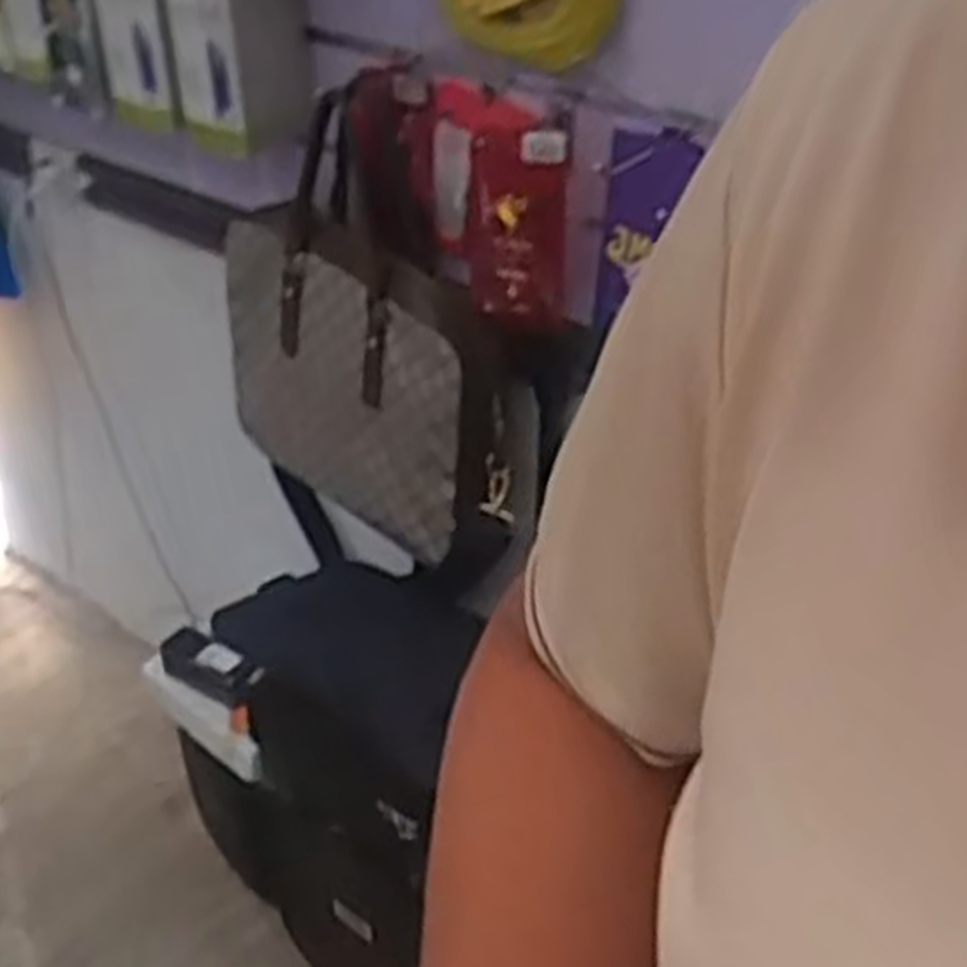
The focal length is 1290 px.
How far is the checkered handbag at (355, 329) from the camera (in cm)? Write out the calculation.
Endpoints: (319, 96), (487, 572)
Real span ≈ 48.7 cm
Apparent span = √((487 - 319)² + (572 - 96)²) = 505 px
Depth = focal length × real span / apparent span = 1290 × 48.7 / 505 = 124.4 cm
